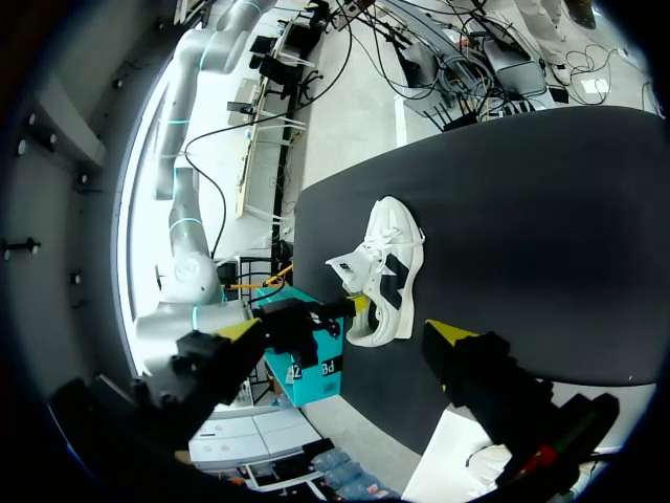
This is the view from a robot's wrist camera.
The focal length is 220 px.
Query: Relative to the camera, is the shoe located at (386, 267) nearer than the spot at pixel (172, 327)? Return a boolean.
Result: false
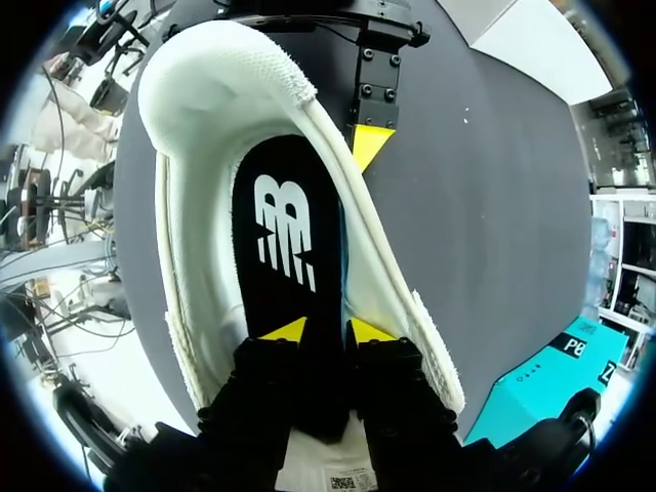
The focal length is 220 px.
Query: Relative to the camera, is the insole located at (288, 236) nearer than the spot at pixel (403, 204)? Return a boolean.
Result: true
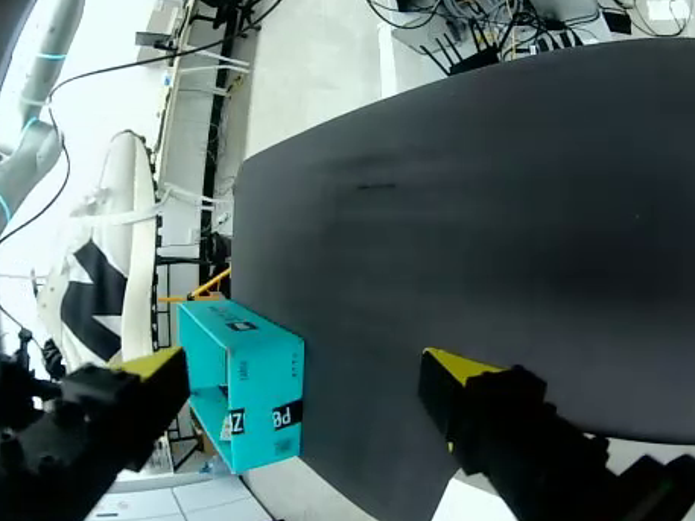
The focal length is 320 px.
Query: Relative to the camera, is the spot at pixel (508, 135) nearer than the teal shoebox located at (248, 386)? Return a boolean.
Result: true
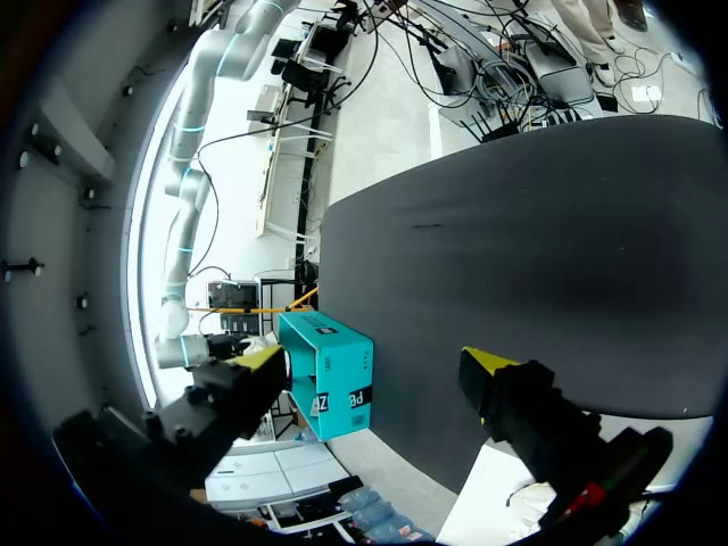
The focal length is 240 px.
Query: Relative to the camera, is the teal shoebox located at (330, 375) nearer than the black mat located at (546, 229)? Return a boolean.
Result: false
